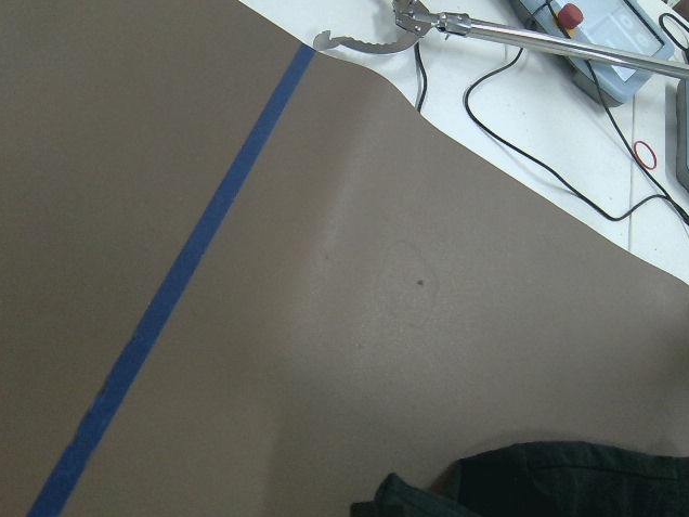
(1) Report the depth value at the surface at (5, 48). Report lengths in cm. Answer in a sentence.
Solution: It's about 24.3 centimeters away.
(2) Which is further off, the surface at (220, 284) or the surface at (635, 235)? Answer in a sentence.
Solution: The farther one is the surface at (635, 235).
(3) How far away does the surface at (212, 150) sit from the point where this was shot, in cm? Tell me briefly.
Solution: Roughly 27.0 centimeters from the viewpoint.
(4) I need to know which of the surface at (269, 376) and the surface at (29, 412) is farther from the camera. Tell me briefly.
Solution: Probably the surface at (269, 376).
(5) Along the viewing direction, how far away is the surface at (144, 108), in cm? Answer in a sentence.
Solution: It's 26.2 centimeters away.
(6) Estimate, in the real 3D scene, the distance from the surface at (29, 412) to the surface at (635, 235). Report lengths in cm. Tell me briefly.
Solution: Close to 60.7 centimeters.
